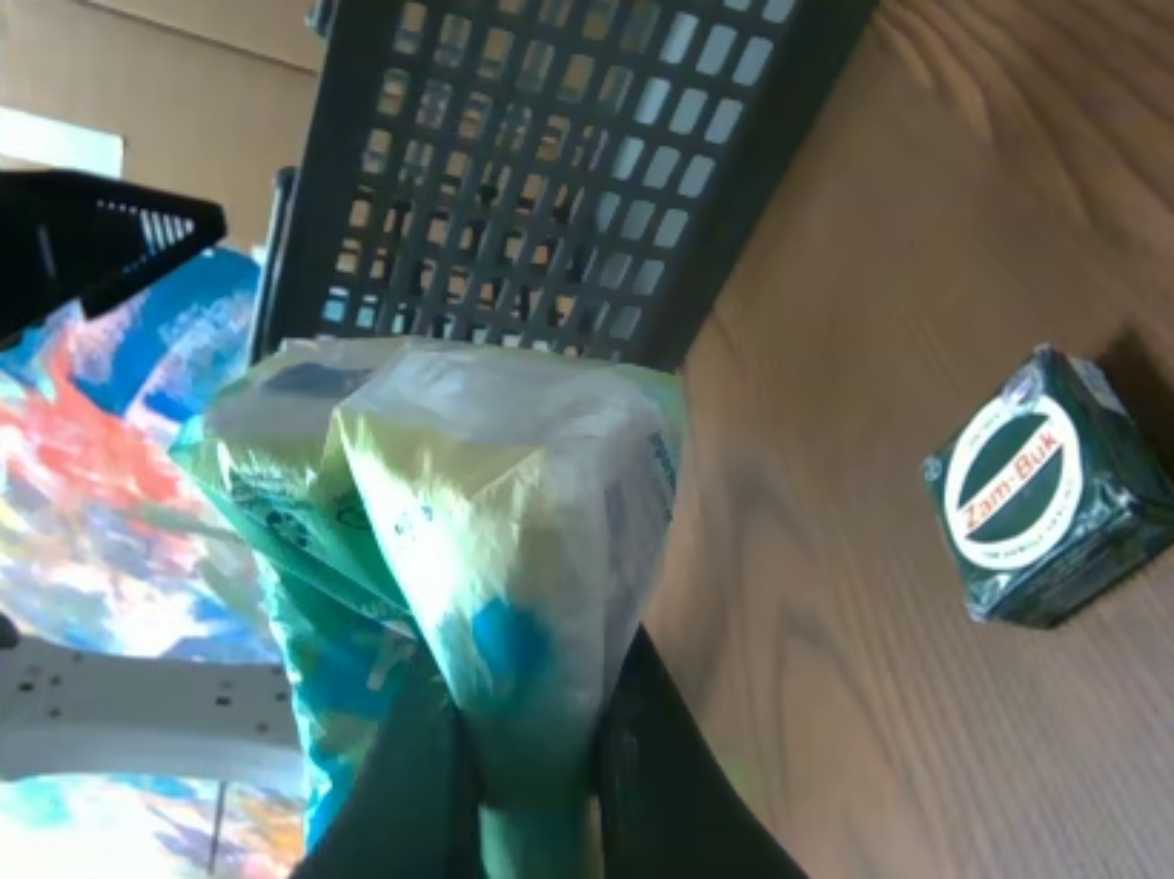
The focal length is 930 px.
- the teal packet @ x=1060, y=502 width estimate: 65 millimeters.
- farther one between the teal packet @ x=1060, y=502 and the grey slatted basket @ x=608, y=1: The grey slatted basket.
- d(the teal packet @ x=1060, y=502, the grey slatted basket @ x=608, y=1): 327 millimeters.
